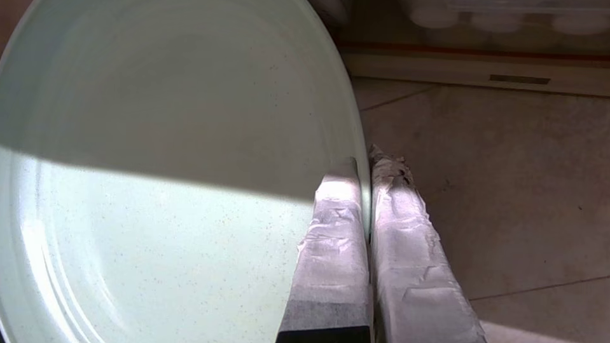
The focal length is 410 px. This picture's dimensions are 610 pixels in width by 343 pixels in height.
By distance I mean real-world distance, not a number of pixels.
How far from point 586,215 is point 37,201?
61.8 centimetres

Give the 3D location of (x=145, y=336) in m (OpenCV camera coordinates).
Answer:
(-0.072, 0.075, 0.186)

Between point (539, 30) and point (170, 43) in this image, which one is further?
point (539, 30)

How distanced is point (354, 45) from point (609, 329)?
0.52m

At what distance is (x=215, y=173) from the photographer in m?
0.18

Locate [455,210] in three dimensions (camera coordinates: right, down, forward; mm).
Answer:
(231, 60, 609)

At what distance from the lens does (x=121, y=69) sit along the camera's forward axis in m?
0.20

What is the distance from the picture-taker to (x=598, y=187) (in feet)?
1.75

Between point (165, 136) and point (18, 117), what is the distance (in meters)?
0.07

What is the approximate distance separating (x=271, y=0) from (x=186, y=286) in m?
0.12

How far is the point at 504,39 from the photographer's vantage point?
47.3 centimetres

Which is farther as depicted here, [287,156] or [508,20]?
[508,20]

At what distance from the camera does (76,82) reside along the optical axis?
19.9 centimetres

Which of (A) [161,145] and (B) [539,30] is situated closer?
(A) [161,145]

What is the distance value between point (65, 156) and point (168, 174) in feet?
0.18

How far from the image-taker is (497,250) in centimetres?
58.1

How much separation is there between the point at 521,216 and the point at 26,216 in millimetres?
581

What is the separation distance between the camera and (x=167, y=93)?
190mm

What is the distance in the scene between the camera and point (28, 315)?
0.20 meters

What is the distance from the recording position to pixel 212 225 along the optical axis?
182 millimetres

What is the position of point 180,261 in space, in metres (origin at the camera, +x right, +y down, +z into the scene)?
(-0.055, 0.041, 0.186)
